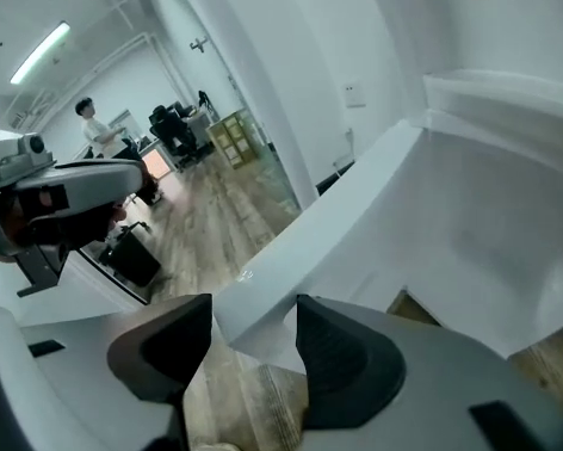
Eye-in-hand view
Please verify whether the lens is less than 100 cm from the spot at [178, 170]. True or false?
false
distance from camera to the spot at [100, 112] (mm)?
2323
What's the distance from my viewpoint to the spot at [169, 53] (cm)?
236.7
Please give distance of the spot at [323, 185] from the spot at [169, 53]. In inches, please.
177.9
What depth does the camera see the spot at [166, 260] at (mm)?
971
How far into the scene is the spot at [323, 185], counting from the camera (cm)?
73.5
